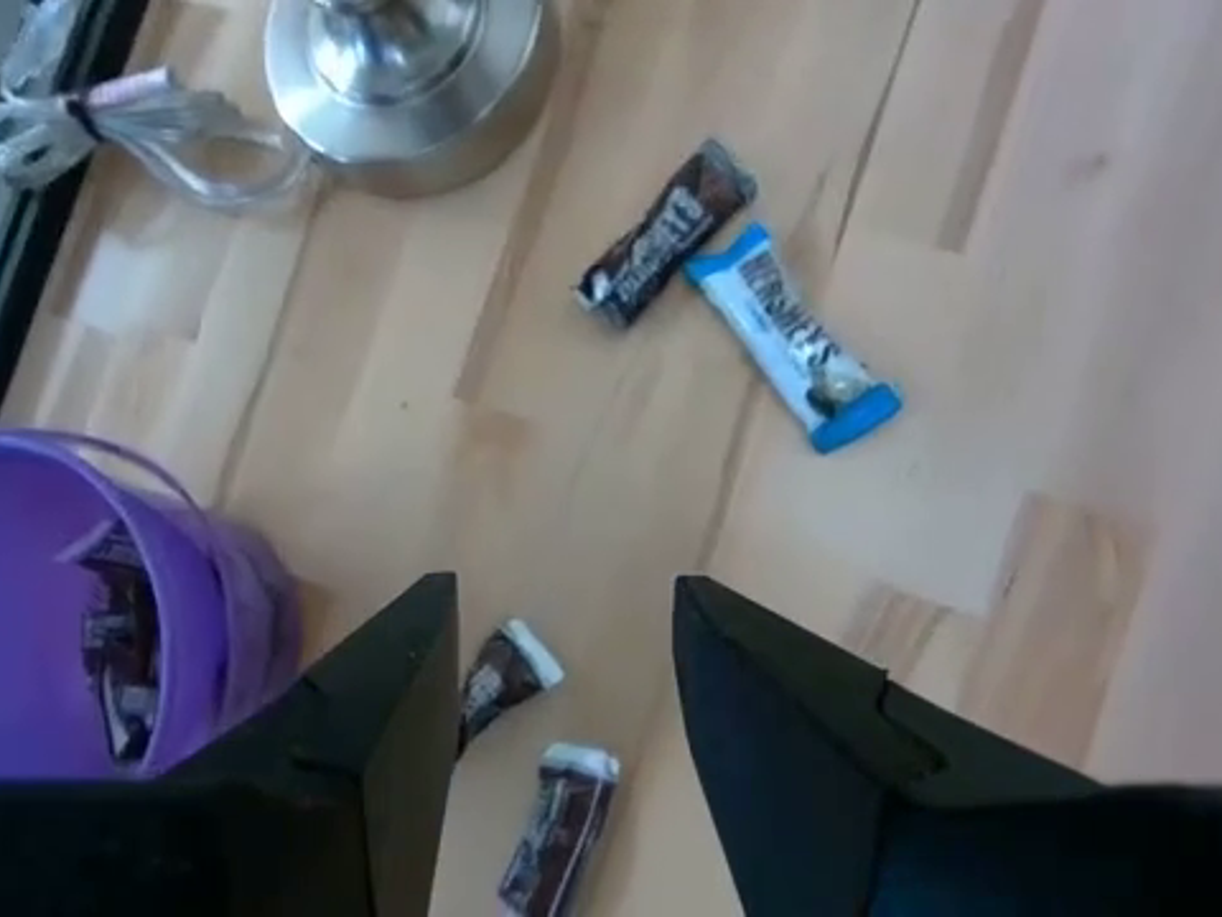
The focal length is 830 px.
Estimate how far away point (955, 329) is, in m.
0.31
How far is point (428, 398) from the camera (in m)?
0.36
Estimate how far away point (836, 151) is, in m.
0.33
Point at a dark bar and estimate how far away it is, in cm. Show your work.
Position in the image: (665, 230)
Opposite edges: (593, 309), (736, 163)
Span in the image = sqrt((736 - 593)^2 + (309 - 163)^2) = 204 px
Actual span ≈ 7.9 cm
Depth = focal length * actual span / span in the image = 830 * 7.9 / 204 = 32.1 cm
